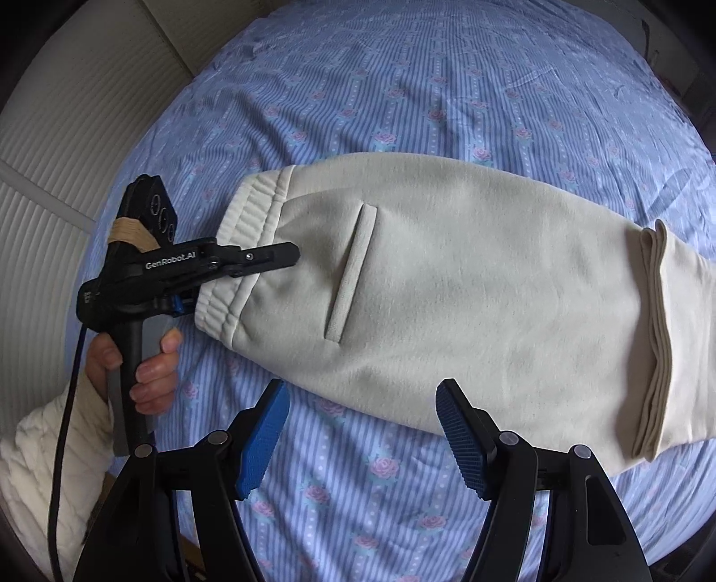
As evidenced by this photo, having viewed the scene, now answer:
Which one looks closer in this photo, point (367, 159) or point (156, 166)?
point (367, 159)

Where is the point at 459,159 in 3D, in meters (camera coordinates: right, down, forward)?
(0.095, -0.144, 0.228)

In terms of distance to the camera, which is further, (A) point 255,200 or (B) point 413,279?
(A) point 255,200

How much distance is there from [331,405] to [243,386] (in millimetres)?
84

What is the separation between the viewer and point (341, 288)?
0.585 ft

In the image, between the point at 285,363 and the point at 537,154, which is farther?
the point at 537,154

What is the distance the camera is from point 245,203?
200 millimetres

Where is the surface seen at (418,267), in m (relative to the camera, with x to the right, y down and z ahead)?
(0.038, -0.027, 0.183)

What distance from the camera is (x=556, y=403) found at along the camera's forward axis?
16.5 cm

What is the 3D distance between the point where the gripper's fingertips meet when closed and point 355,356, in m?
0.047

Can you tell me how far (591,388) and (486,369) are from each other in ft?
0.357

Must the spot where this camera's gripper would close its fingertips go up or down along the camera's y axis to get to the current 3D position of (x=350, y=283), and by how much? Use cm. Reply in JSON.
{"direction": "up", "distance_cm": 5.2}

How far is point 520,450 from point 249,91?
20.06 inches

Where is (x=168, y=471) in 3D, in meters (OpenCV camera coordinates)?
(-0.061, 0.051, 0.059)

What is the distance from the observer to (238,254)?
0.544ft

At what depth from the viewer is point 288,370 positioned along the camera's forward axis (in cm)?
18.8

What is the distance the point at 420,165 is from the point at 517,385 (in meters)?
0.180

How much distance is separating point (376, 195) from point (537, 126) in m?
0.236

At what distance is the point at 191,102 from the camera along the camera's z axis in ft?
1.162

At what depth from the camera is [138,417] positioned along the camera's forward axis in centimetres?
14.0

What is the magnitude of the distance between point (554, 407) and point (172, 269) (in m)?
0.279

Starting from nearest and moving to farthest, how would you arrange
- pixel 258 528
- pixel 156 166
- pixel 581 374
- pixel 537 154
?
pixel 581 374, pixel 258 528, pixel 537 154, pixel 156 166

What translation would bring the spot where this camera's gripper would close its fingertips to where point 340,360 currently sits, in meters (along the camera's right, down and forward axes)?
(-0.015, -0.002, 0.048)

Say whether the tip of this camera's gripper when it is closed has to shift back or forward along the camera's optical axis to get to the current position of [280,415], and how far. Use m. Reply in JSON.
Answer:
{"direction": "back", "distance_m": 0.021}

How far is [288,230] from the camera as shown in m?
0.198

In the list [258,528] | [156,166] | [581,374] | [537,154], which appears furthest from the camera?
[156,166]

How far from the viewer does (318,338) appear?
0.581 feet
